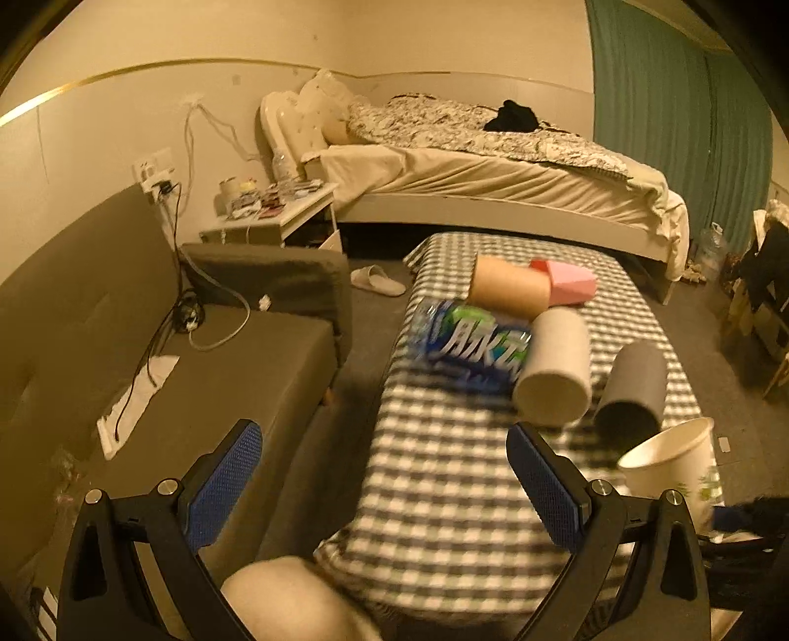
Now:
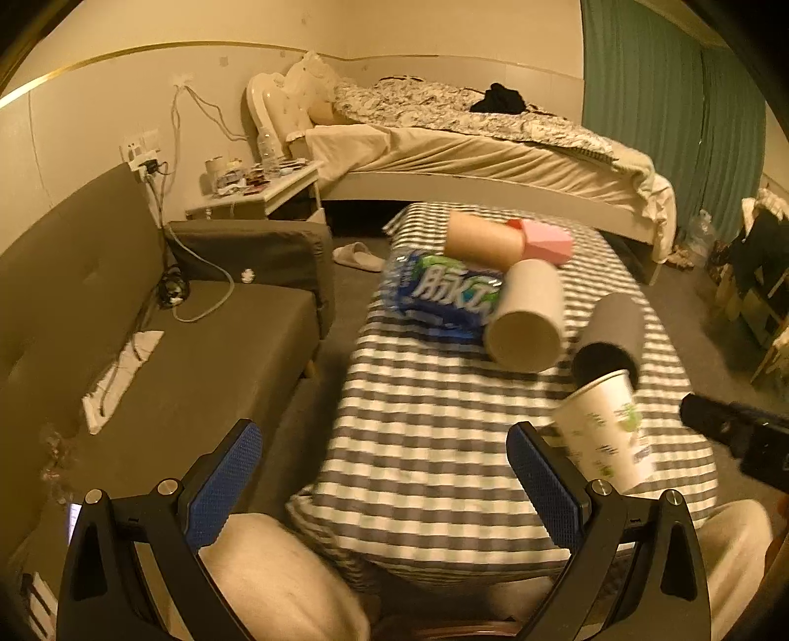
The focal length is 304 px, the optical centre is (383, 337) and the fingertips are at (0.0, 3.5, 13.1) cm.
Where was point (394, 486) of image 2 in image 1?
[423, 543]
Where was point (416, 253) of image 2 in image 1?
[445, 305]
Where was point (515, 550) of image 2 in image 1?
[534, 598]
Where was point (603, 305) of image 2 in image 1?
[627, 355]
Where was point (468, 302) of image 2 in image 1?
[497, 359]
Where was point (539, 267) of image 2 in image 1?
[566, 318]
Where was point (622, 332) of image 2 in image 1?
[646, 386]
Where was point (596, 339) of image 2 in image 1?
[621, 397]
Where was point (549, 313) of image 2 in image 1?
[577, 372]
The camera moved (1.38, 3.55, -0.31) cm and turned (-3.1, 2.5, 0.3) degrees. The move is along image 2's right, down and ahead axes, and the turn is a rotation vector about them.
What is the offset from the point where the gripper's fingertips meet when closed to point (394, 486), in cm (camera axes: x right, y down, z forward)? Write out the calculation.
In image 1: (423, 543)
Lens distortion: too large to triangulate
Depth ≈ 19.7 cm
Right of the camera ≈ 0.8 cm
Down from the camera ≈ 10.5 cm
From the fingertips = (right, down, depth) - fingertips = (0.8, 10.5, 19.7) - (0.0, 3.5, 13.1) = (0.8, 7.0, 6.6) cm
Between the fingers? no
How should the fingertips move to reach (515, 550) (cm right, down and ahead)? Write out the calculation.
In image 1: (534, 598)
Lens distortion: too large to triangulate
Depth ≈ 15.3 cm
Right of the camera ≈ 8.9 cm
Down from the camera ≈ 14.3 cm
From the fingertips = (right, down, depth) - fingertips = (8.9, 14.3, 15.3) - (0.0, 3.5, 13.1) = (8.9, 10.8, 2.2) cm
Between the fingers? no
